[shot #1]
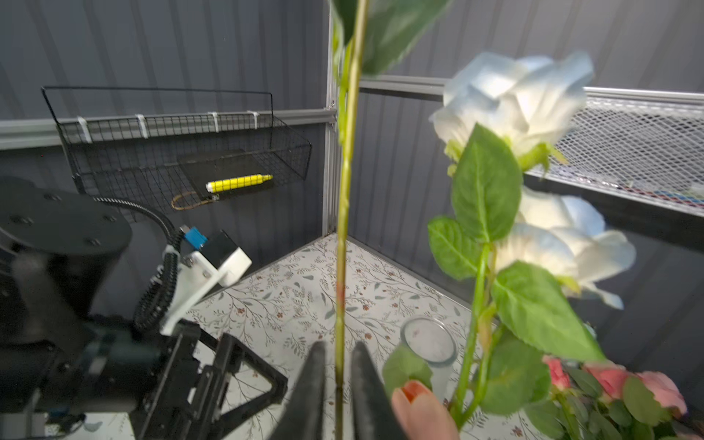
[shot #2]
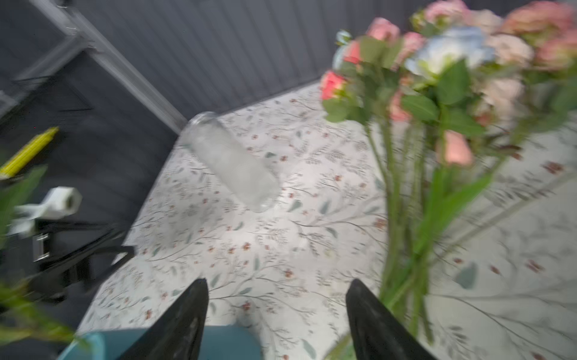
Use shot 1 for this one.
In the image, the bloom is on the right.
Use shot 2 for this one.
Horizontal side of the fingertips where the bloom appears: right
